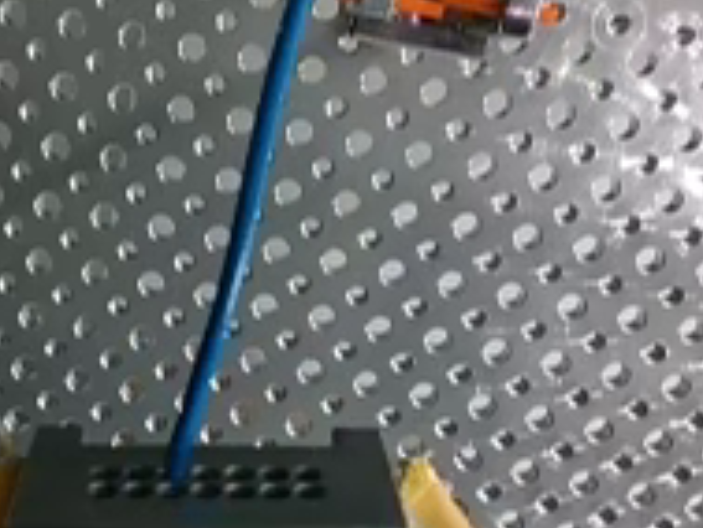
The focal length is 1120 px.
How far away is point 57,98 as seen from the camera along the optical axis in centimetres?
36.8

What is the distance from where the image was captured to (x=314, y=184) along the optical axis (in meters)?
0.377

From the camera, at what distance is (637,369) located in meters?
0.394

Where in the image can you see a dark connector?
(206, 503)

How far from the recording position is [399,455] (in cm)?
39.9

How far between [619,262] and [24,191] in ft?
0.656

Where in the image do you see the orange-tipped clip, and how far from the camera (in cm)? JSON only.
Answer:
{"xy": [448, 5], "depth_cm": 21.2}

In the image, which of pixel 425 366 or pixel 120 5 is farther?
pixel 425 366

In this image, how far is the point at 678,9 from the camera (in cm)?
37.2

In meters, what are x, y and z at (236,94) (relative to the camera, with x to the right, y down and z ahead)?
(-0.038, -0.055, 0.370)

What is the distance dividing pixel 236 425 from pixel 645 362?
0.459ft

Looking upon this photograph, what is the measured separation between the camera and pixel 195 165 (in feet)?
1.226

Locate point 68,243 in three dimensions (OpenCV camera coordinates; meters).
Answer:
(-0.097, -0.008, 0.379)

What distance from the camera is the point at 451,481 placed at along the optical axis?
1.319 ft

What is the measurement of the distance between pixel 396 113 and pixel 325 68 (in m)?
0.028

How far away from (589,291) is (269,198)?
0.111 m

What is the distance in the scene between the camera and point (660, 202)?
38.8cm

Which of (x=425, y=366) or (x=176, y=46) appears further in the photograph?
(x=425, y=366)
